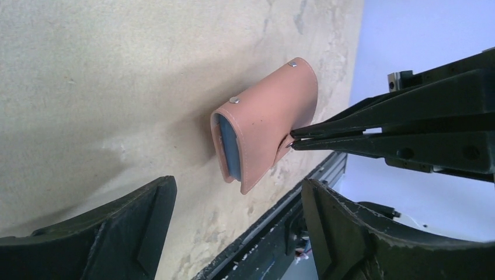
Query: teleop check: sideways distance from claw to the card holder at (x=272, y=109) (inches)? Number only. Positive means right.
Result: +0.9
